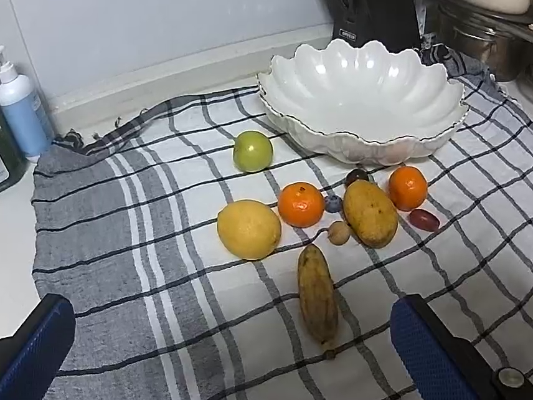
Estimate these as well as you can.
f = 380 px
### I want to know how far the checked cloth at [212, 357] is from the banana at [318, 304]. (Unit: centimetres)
Around 10 cm

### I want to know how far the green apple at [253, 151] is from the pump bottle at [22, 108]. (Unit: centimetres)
Around 33 cm

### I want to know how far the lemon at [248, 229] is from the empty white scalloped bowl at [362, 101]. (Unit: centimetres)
Around 33 cm

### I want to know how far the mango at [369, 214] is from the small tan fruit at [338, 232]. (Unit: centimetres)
Around 4 cm

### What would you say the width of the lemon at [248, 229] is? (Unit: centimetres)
Around 6 cm

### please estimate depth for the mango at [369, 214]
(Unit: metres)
Around 0.35 m

